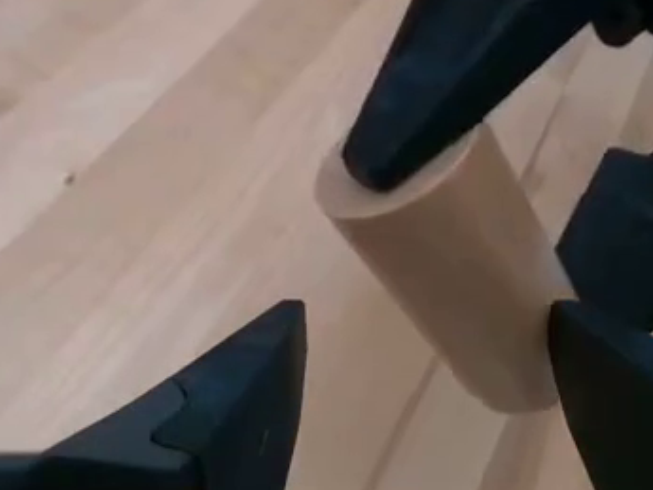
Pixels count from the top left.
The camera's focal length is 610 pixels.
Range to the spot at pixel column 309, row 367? I'd estimate 28.4 centimetres.
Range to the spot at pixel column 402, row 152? I'd estimate 8.8 centimetres.
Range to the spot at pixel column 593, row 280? I'd estimate 14.2 centimetres.
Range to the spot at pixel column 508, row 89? I'd estimate 8.9 centimetres.
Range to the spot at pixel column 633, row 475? I'd estimate 7.6 centimetres.
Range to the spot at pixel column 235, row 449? I'd estimate 7.1 centimetres.
